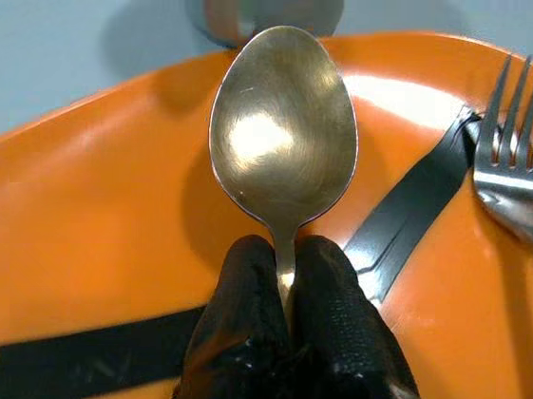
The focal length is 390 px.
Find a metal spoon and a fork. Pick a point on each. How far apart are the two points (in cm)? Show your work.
Metal spoon: at (283, 132), depth: about 10.7 cm
Fork: at (519, 180), depth: about 11.9 cm
Gap in the image plane: about 7.6 cm
Depth gap = 11.9 - 10.7 = 1.2 cm
Total distance = sqrt(gap in the image plane^2 + depth gap^2) = sqrt(7.6^2 + 1.2^2) = 7.7 cm
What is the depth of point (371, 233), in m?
0.116
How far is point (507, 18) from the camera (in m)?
0.159
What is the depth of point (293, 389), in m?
0.066
